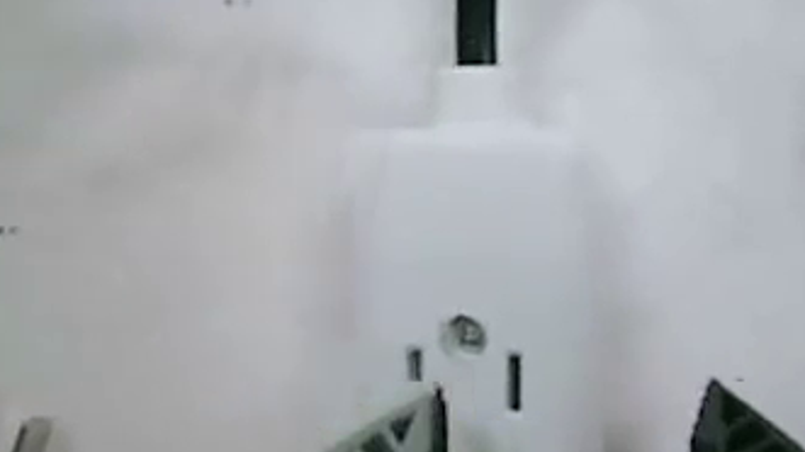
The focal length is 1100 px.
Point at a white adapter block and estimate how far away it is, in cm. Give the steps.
Location: (475, 300)
Edges: (357, 307), (596, 303)
Span in the image = √((596 - 357)² + (307 - 303)²) = 239 px
Real span ≈ 2.9 cm
Depth = focal length × real span / span in the image = 1100 × 2.9 / 239 = 13.3 cm
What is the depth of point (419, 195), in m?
0.131
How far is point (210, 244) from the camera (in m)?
0.136
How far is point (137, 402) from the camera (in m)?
0.141
